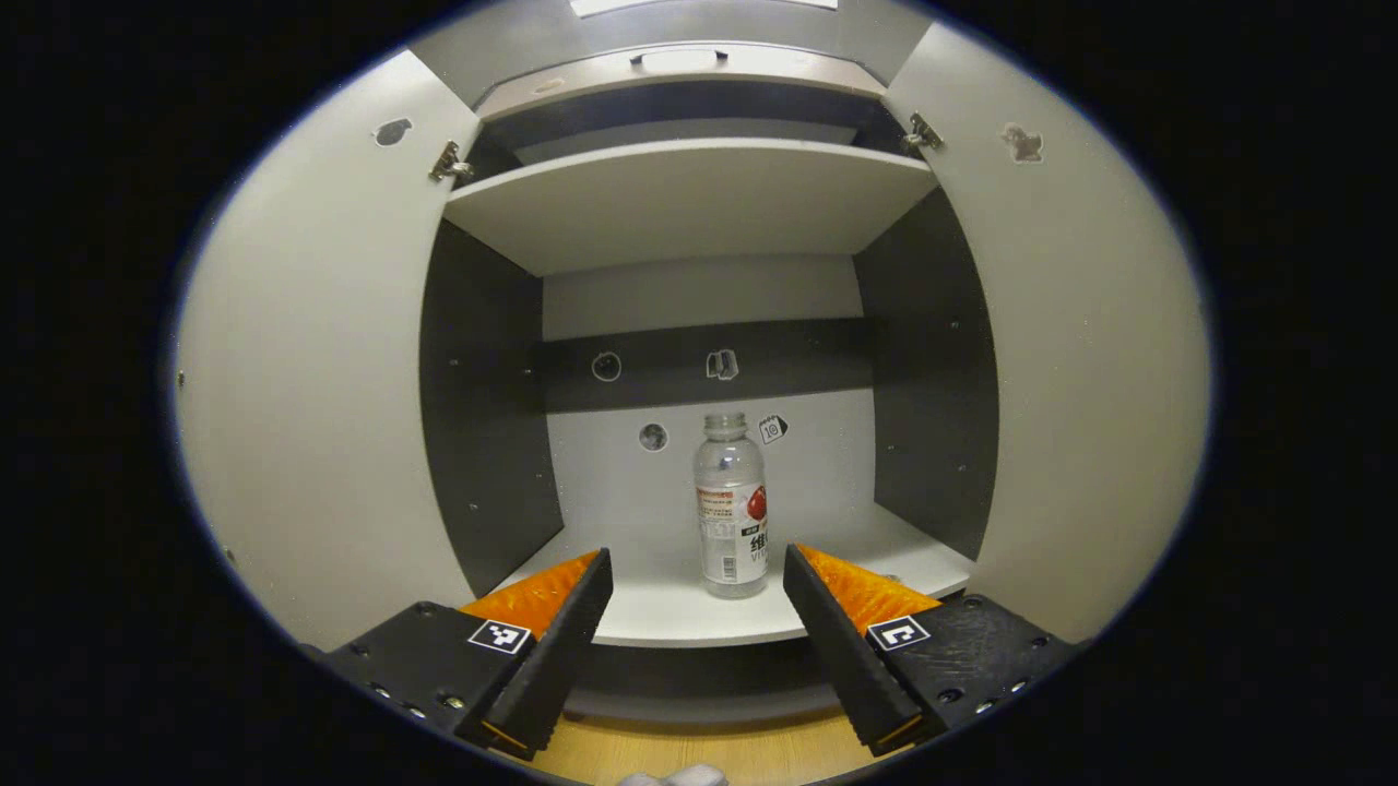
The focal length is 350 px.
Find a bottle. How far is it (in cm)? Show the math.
Pixel: (730, 487)
Edges: (697, 508), (766, 503)
Size in pixels = √((766 − 697)² + (508 − 503)²) = 69 px
Real size ≈ 5.7 cm
Depth = focal length × real size ÷ size in pixels = 350 × 5.7 ÷ 69 = 28.9 cm
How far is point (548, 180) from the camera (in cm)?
22.6
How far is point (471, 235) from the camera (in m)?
0.274
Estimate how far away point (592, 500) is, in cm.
45.7
